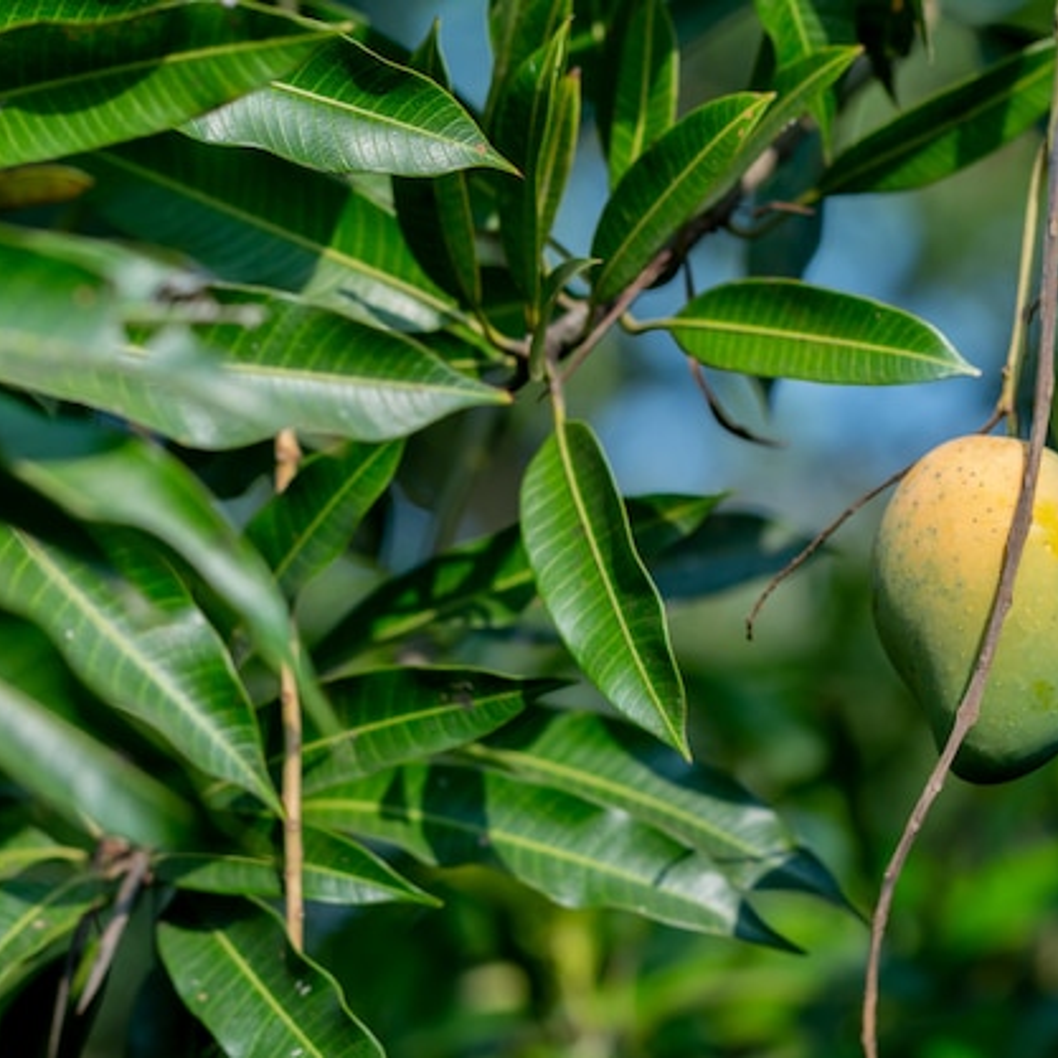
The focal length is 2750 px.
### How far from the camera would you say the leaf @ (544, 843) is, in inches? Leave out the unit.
38.1

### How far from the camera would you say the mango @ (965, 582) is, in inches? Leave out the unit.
32.6

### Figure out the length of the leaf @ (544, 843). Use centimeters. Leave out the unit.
17.5

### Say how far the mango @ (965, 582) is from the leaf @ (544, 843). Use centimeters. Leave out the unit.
21.5

